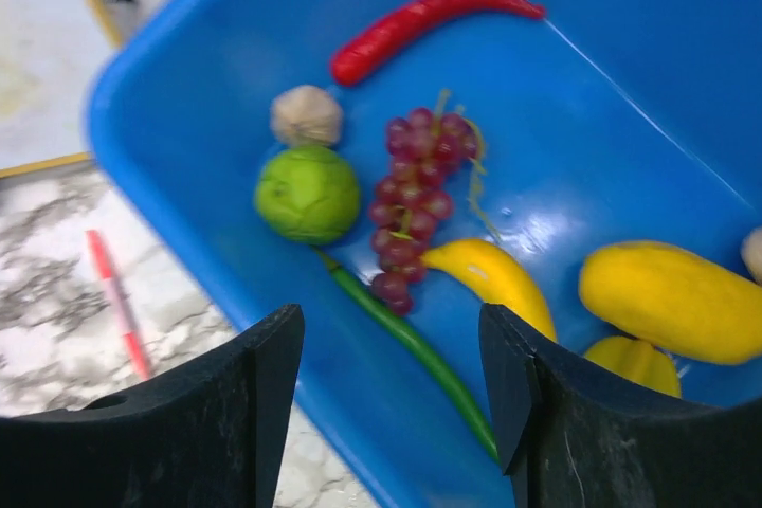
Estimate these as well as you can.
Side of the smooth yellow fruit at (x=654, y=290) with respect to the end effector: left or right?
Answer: right
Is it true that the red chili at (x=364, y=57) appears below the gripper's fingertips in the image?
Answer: no
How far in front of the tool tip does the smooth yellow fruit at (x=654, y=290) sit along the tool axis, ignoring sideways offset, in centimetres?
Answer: roughly 7.0 cm
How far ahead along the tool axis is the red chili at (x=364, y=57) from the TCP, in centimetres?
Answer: roughly 23.7 cm
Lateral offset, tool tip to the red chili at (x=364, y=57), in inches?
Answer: left 1.0 in
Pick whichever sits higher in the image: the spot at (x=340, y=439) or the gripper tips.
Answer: the gripper tips
